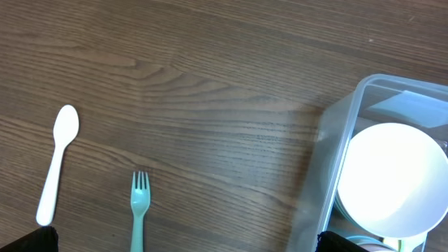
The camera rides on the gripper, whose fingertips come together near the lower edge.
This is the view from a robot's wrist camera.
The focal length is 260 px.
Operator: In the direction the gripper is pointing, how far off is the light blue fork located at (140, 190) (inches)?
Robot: 8.2 in along the approach axis.
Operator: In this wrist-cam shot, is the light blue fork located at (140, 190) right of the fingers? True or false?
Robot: false
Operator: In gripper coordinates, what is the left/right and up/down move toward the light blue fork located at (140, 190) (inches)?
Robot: It's 2.4 in left and 5.0 in down.
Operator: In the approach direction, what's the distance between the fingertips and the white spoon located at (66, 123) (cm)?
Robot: 25.5 cm from the fingertips.
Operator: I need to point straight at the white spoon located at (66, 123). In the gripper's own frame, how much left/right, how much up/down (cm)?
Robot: You'd move 16.2 cm left and 5.2 cm down.
